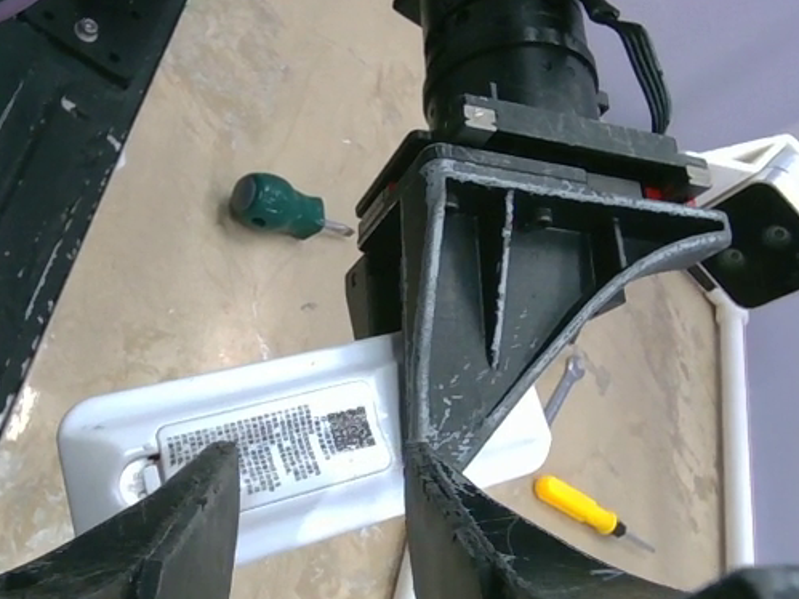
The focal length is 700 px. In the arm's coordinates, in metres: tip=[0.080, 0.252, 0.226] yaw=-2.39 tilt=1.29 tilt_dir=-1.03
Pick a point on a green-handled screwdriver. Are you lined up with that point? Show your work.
Green-handled screwdriver: at (269, 205)
Going straight down, the gripper lands at: (257, 479)
Error right in the picture ≈ 0.090 m
Error up in the picture ≈ 0.198 m
Picture right, in the arm's axes = (cos(yaw), sin(yaw)) = (cos(-2.39), sin(-2.39)) = (-0.731, -0.683)
Picture up, in the arm's axes = (-sin(yaw), cos(yaw)) = (0.683, -0.731)
Move = error right · picture right + error up · picture up = 0.090 · (-0.731, -0.683) + 0.198 · (0.683, -0.731) = (0.069, -0.206) m
Goal = tip + move = (0.080, 0.252) + (0.069, -0.206) = (0.149, 0.046) m
Length of the move = √(0.069² + (-0.206)²) = 0.217 m
Lined up (within 0.02 m)? 0.217 ≥ 0.02, so no
